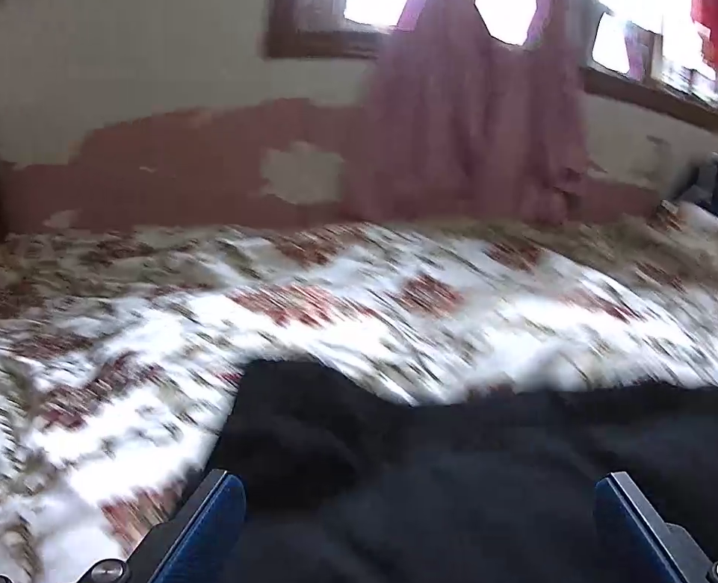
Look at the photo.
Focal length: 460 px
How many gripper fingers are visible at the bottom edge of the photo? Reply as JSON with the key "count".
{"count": 2}
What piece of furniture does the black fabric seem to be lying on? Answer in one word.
Bed
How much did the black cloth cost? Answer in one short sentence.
The photo can't tell me what the black cloth cost.
Would you say the spot seen at (465, 129) sits under 50 centimeters away from the camera?
nope
